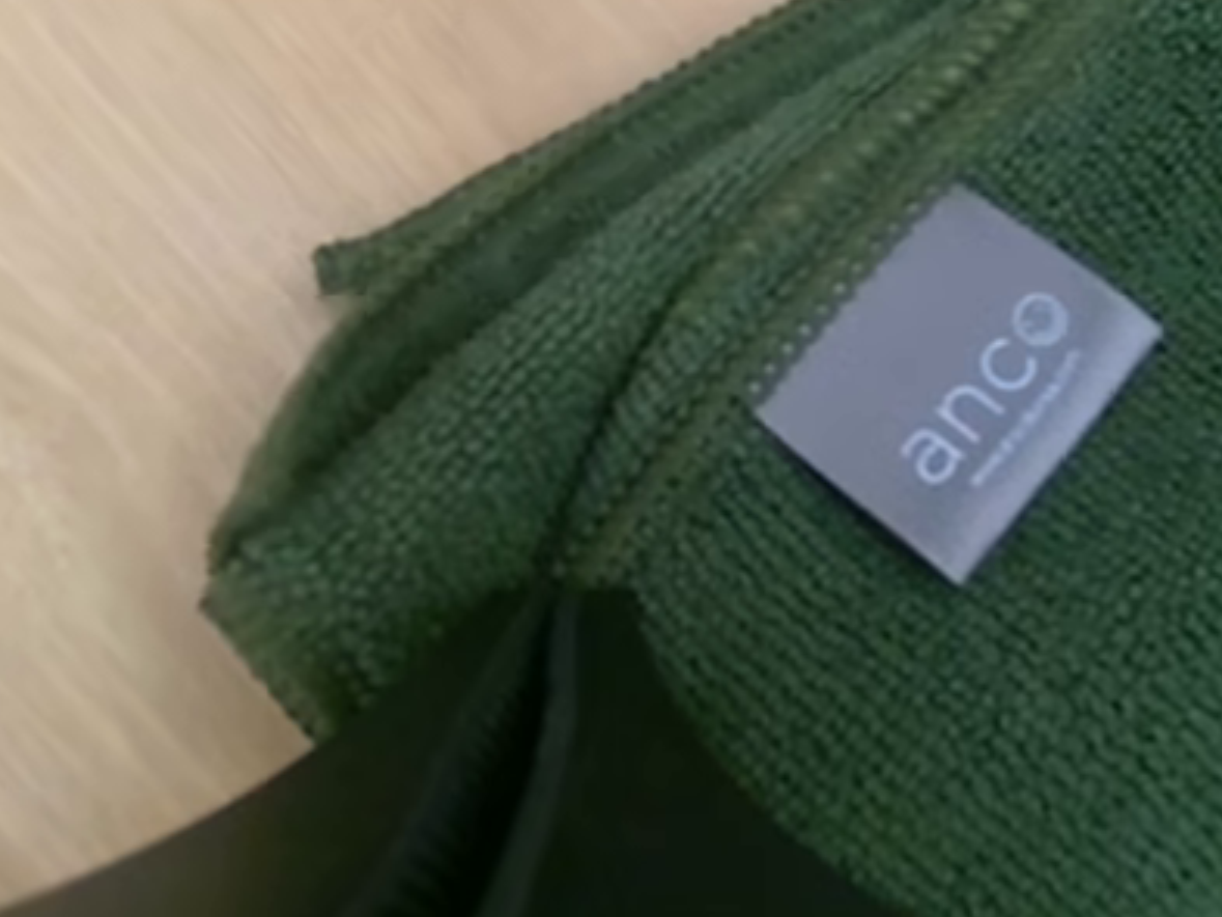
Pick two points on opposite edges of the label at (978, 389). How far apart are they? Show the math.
Physical size: about 2.7 cm
Edges: (857, 291), (1062, 458)
Size in the image = sqrt((1062 - 857)^2 + (458 - 291)^2) = 264 px
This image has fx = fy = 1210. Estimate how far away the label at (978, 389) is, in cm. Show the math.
Distance = focal length * physical size / size in the image = 1210 * 2.7 / 264 = 12.4 cm
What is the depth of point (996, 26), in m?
0.138
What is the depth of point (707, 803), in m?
0.076
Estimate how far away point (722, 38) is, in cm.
14.5
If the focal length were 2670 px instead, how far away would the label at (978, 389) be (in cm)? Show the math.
Distance = focal length * physical size / size in the image = 2670 * 2.7 / 264 = 27.3 cm
